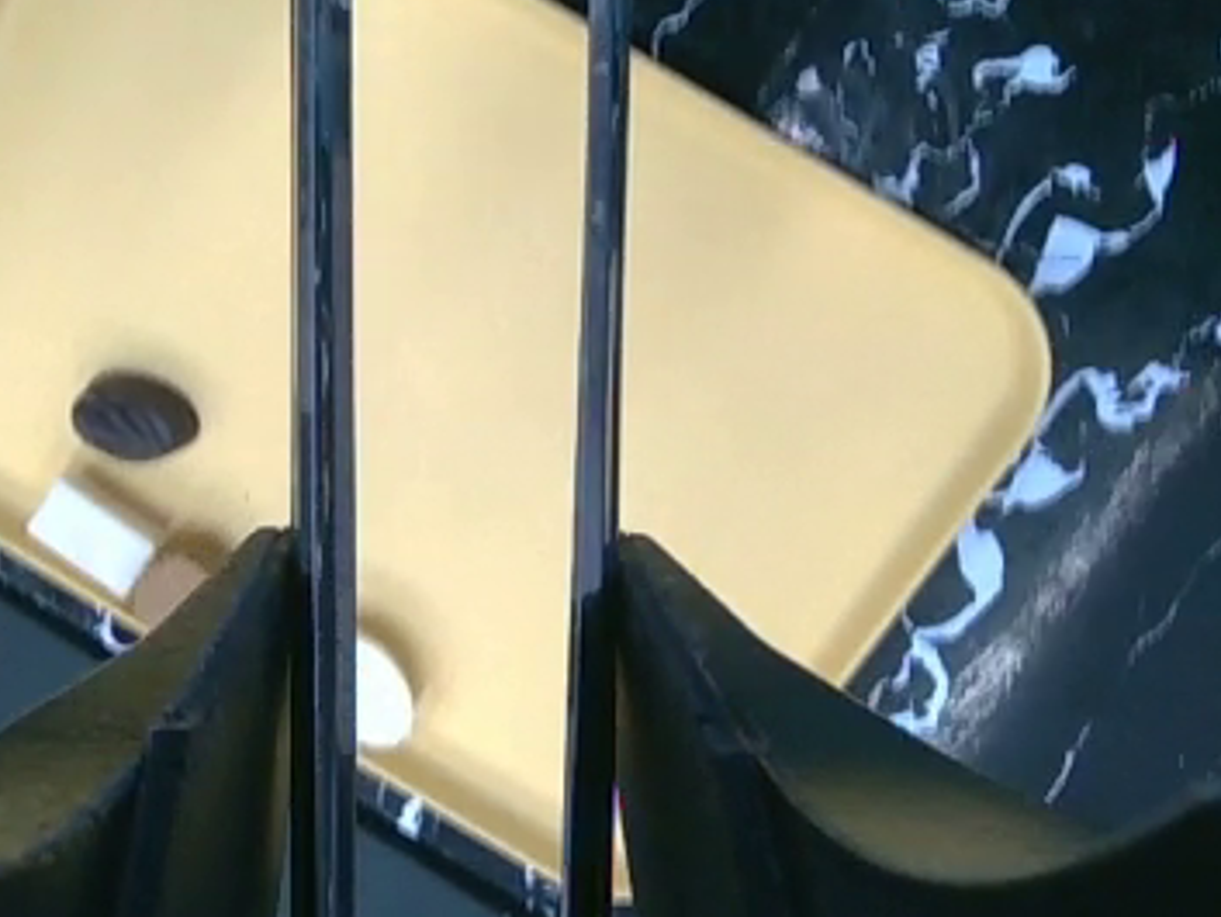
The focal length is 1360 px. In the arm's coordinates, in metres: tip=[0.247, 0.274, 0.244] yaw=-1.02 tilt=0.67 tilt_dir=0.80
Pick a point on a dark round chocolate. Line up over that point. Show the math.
Dark round chocolate: at (133, 416)
Where the gripper would land: (622, 270)
Error right in the picture ≈ -0.139 m
Error up in the picture ≈ -0.043 m
Picture right, in the arm's axes = (cos(yaw), sin(yaw)) = (cos(-1.02), sin(-1.02)) = (0.523, -0.852)
Picture up, in the arm's axes = (-sin(yaw), cos(yaw)) = (0.852, 0.523)
Move = error right × picture right + error up × picture up = -0.139 × (0.523, -0.852) + (-0.043) × (0.852, 0.523) = (-0.109, 0.096) m
New position = tip + move = (0.247, 0.274) + (-0.109, 0.096) = (0.138, 0.370) m
Distance to move = √((-0.109)² + 0.096²) = 0.145 m
Lined up to begin with (within 0.02 m)? 0.145 ≥ 0.02, so no
